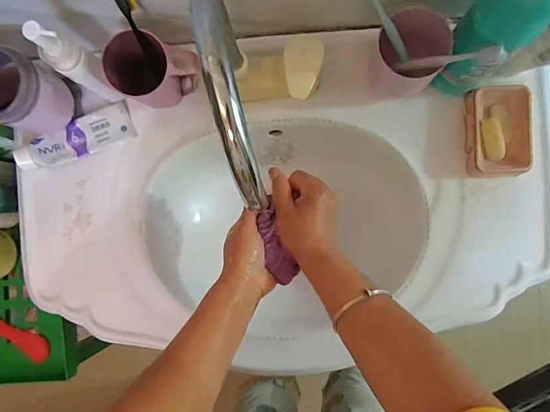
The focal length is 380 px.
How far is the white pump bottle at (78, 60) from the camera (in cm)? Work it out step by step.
Edges: (22, 34), (123, 95)
Real size ≈ 14.1 cm
Apparent size = √((123 - 22)² + (95 - 34)²) = 118 px
Distance = focal length · real size / apparent size = 380 · 14.1 / 118 = 45.4 cm
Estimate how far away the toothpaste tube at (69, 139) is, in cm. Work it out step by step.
Edges: (15, 163), (131, 116)
Real size ≈ 18.1 cm
Apparent size = √((131 - 15)² + (163 - 116)²) = 125 px
Distance = focal length · real size / apparent size = 380 · 18.1 / 125 = 55.0 cm
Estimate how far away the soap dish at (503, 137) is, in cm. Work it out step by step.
Edges: (498, 85), (498, 176)
Real size ≈ 12.3 cm
Apparent size = 176 - 85 = 91 px
Distance = focal length · real size / apparent size = 380 · 12.3 / 91 = 51.4 cm
